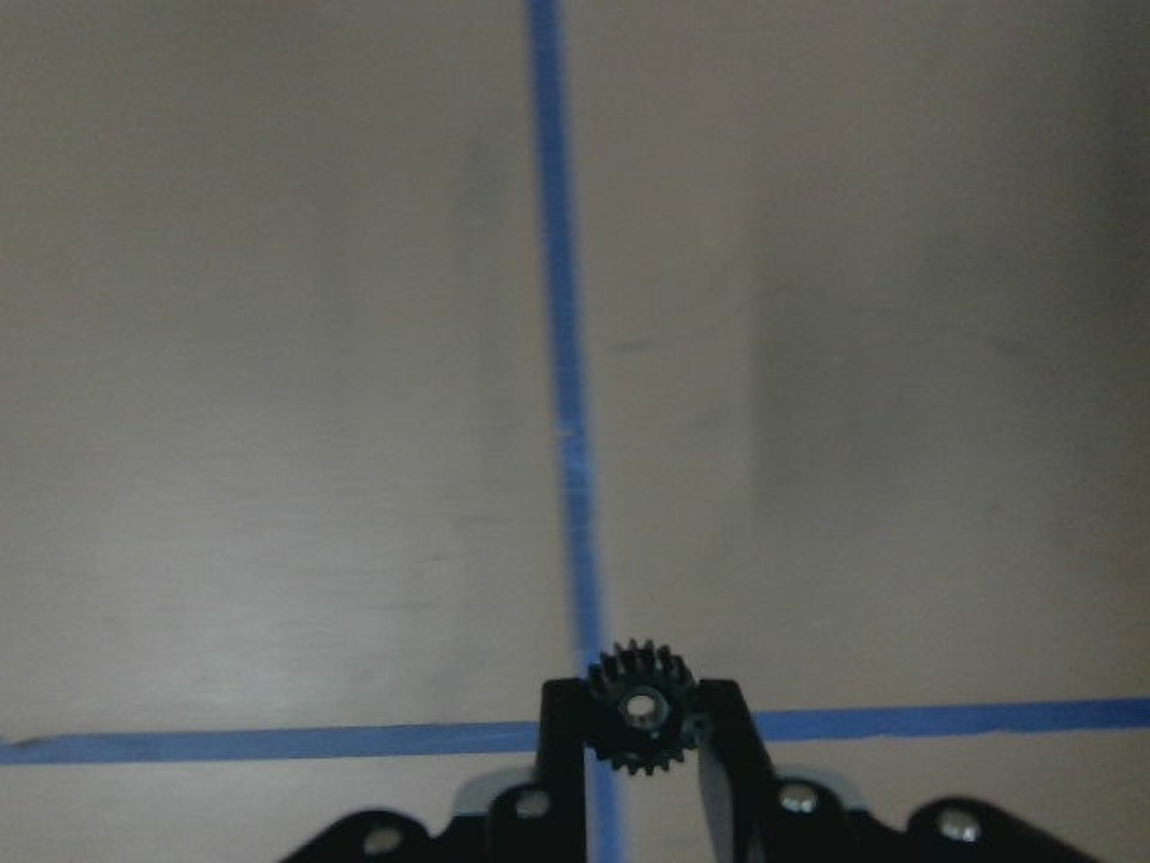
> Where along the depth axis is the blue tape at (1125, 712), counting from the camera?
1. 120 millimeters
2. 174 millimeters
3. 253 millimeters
3. 253 millimeters
